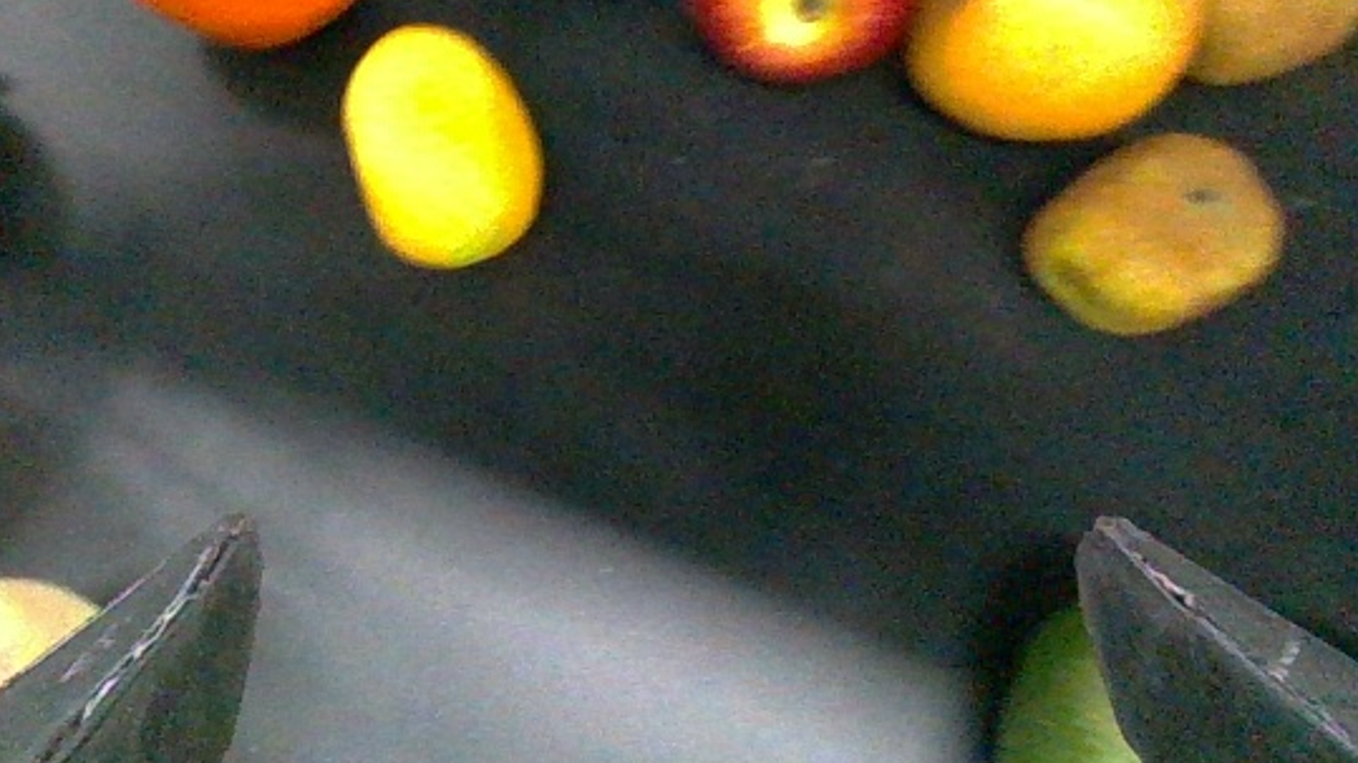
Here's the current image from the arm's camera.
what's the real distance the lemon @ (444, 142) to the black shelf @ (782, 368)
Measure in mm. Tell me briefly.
Straight-line distance, the lemon to the black shelf: 129 mm.
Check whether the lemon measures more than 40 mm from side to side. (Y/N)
Y
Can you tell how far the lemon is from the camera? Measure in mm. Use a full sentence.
In camera coordinates, the lemon has a depth of 301 mm.
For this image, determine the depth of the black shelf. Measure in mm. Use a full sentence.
Along the camera's viewing axis, the black shelf is 325 mm out.
